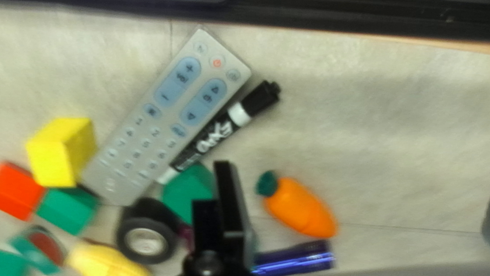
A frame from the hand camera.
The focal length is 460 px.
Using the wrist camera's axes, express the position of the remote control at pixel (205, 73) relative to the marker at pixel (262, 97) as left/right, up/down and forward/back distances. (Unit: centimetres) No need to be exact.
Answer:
left by 4, up by 2, back by 0
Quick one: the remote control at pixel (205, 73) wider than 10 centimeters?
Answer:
no
